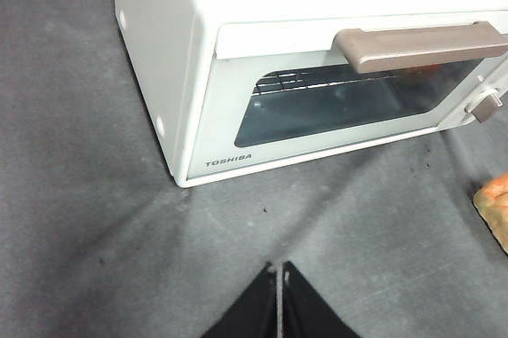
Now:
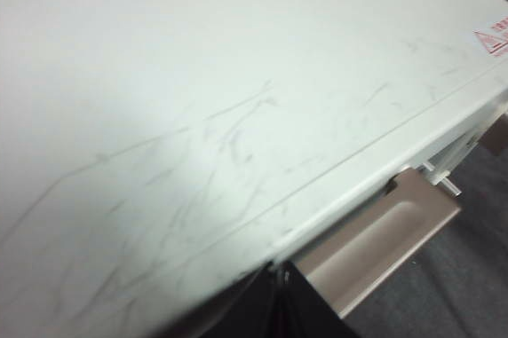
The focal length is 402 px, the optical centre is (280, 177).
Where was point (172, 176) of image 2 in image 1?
out of view
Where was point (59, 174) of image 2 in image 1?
out of view
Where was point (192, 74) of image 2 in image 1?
out of view
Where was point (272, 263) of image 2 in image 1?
on the gripper
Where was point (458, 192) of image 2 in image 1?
[500, 106]
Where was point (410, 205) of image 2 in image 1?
[483, 33]
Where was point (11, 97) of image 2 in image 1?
out of view
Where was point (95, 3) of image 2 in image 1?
out of view
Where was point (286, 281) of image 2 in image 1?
on the gripper
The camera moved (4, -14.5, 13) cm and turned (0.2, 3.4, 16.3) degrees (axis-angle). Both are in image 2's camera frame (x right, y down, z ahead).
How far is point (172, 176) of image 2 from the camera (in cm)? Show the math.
Match in image 1: out of view, so can't triangulate
Depth by eye ≈ 13.0 cm
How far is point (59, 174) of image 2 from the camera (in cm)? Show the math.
Match in image 1: out of view, so can't triangulate
Depth by eye ≈ 12.3 cm
